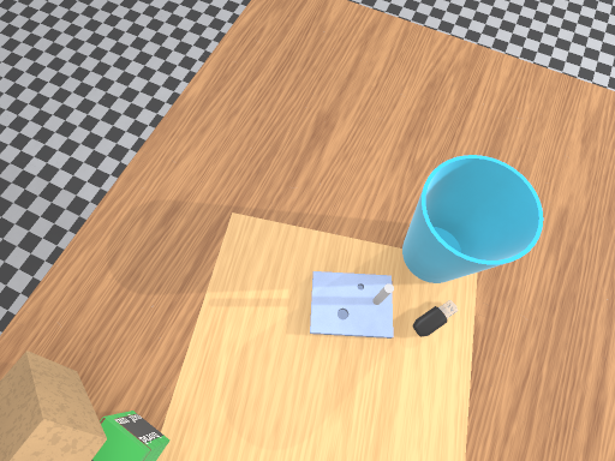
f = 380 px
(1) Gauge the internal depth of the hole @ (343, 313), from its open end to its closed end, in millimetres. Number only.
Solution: 8
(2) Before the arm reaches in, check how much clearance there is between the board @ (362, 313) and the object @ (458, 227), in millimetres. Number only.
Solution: 20
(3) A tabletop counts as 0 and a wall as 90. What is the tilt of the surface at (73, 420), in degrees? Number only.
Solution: 90
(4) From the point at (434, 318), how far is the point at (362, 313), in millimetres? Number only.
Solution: 66
